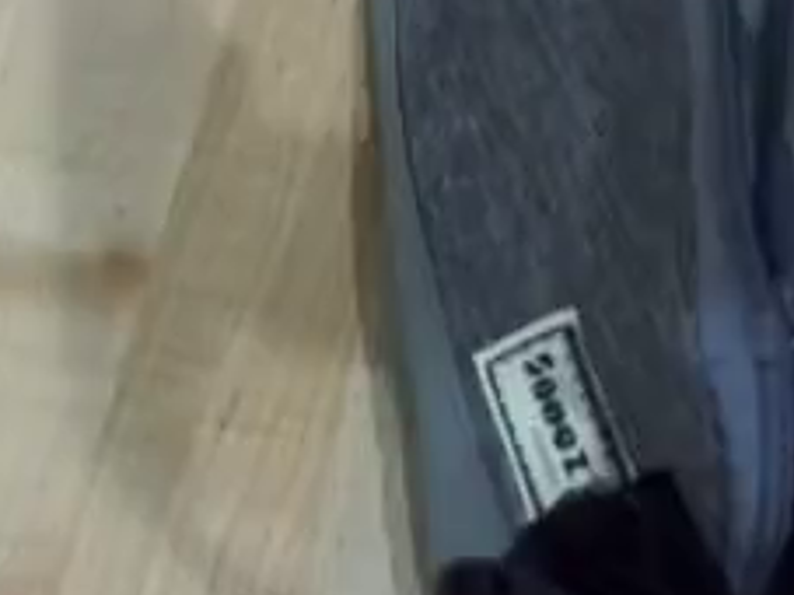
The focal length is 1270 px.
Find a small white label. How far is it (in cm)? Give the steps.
Location: (543, 397)
Endpoints: (496, 431), (599, 396)
Apparent size = √((599 - 496)² + (431 - 396)²) = 109 px
Actual size ≈ 1.9 cm
Depth = focal length × actual size / apparent size = 1270 × 1.9 / 109 = 22.1 cm
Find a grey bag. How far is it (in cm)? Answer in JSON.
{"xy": [631, 344], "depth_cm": 21.1}
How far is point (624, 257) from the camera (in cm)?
21.1
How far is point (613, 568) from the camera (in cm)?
16.5
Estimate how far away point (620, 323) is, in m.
0.212
